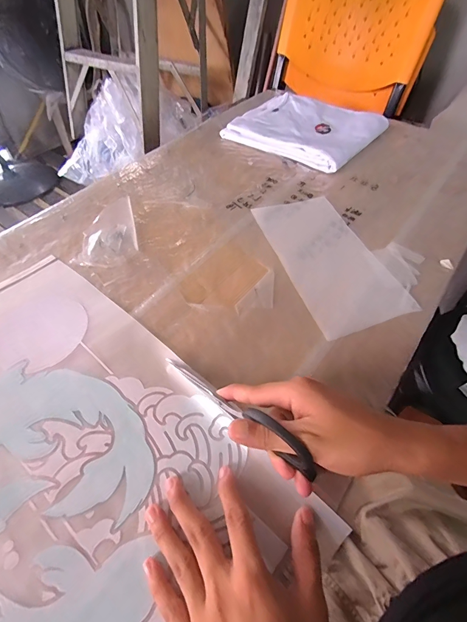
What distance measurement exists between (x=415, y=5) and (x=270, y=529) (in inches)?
52.17

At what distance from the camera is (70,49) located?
4.075 ft

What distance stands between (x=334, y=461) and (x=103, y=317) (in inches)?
11.68

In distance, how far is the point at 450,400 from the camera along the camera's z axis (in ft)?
2.434

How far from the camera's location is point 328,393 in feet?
0.880

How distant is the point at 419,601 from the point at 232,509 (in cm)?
30.7

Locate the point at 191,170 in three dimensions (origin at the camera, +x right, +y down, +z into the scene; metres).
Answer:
(-0.076, -0.255, 0.608)

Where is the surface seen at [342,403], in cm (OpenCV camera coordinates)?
(8.3, 7.0, 26.3)

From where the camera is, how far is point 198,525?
10.69 inches

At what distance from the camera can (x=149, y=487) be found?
0.304m

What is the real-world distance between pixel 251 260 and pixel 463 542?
1.516 ft

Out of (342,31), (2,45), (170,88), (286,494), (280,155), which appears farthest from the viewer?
(2,45)

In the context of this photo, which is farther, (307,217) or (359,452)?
(307,217)

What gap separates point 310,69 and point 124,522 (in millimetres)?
1401

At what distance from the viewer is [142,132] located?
44.18 inches

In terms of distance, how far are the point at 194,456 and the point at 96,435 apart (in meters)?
0.096

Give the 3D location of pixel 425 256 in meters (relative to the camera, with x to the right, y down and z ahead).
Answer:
(0.262, -0.076, 0.463)

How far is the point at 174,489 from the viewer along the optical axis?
29.2cm

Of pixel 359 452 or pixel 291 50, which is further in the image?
pixel 291 50

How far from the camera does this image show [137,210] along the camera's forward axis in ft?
1.746

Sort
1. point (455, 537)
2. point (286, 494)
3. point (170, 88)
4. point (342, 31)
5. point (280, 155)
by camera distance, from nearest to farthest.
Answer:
point (286, 494) < point (455, 537) < point (280, 155) < point (342, 31) < point (170, 88)

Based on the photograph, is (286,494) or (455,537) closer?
(286,494)

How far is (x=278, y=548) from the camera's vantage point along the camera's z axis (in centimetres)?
27.5
